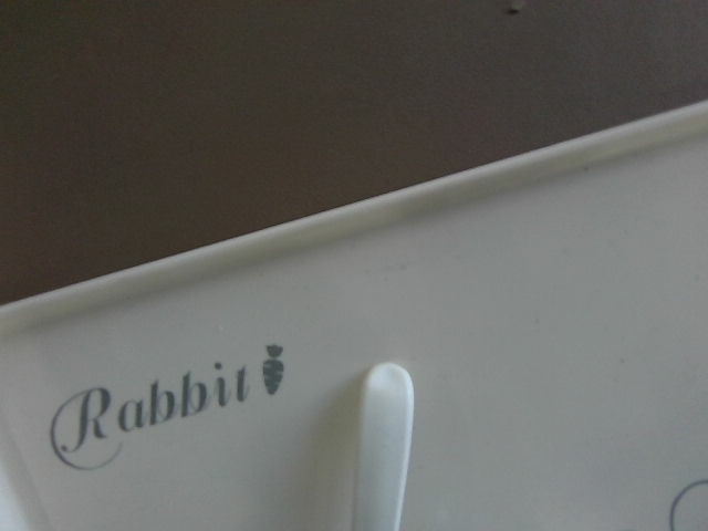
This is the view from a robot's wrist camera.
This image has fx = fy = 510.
What's the z-distance of the spot at (285, 314) from the camera? Roughly is fine. Tell me briefly.

About 7 in.

What's the distance to the spot at (61, 61) from the camera position? Roughly is fine. Tell me briefly.

I'd say 6 in.

Need depth of the spot at (60, 401) from the camera. Roughly is fine. Tell me briefly.

It's about 7 in away.

Which is nearer to us in this shot, the spot at (448, 23) or the spot at (180, 483)? Tell me briefly.

The spot at (448, 23), by the look of it.

Depth reading at the spot at (278, 188)? Roughly is fine. Tell me briefly.

About 6 in from the camera.

